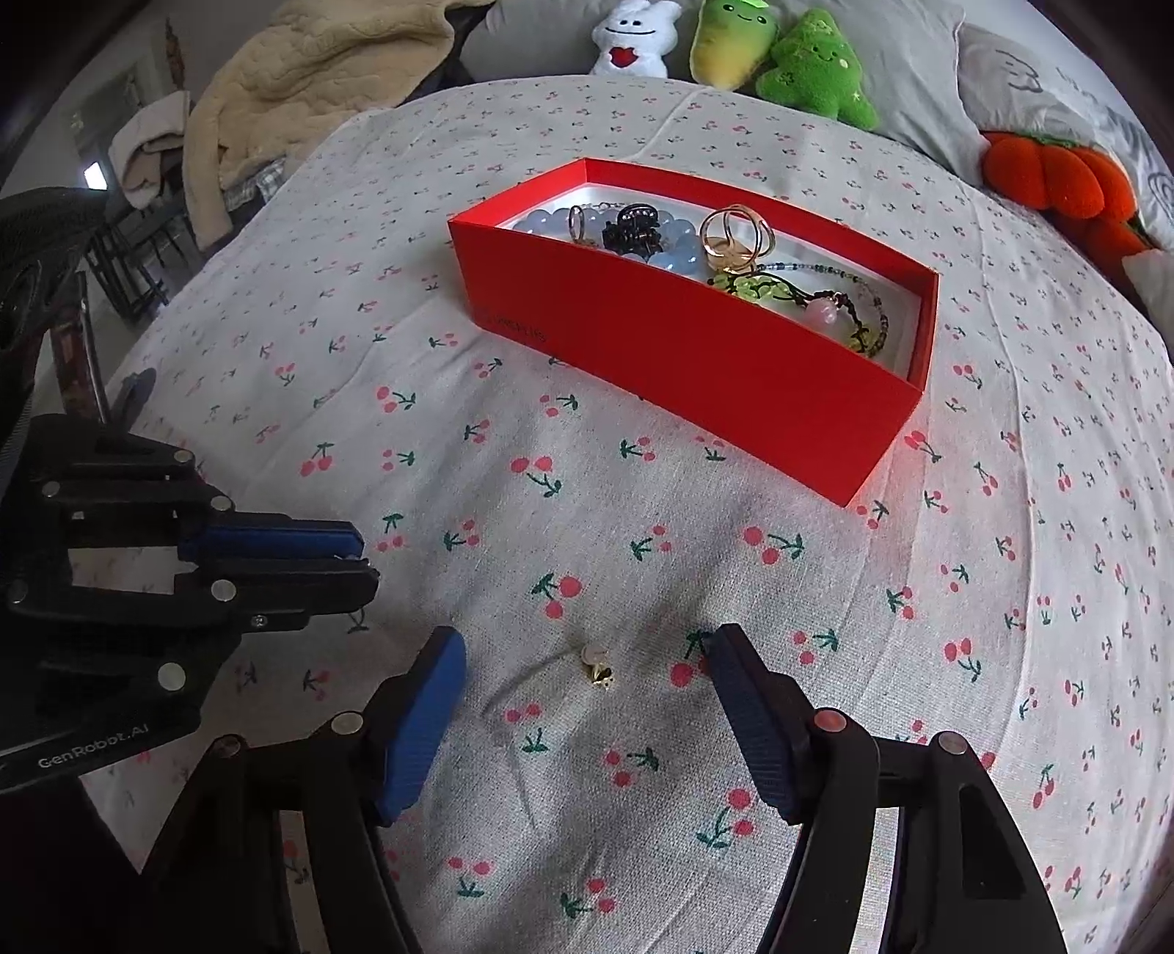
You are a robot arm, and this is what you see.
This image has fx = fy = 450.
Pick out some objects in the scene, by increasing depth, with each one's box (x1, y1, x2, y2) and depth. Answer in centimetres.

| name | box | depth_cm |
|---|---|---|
| red box | [449, 159, 938, 506] | 11.9 |
| small gold earring | [580, 644, 613, 687] | 11.9 |
| gold ring | [699, 205, 776, 274] | 14.3 |
| black hair claw clip | [602, 203, 664, 261] | 14.6 |
| gold ring | [568, 205, 585, 244] | 16.5 |

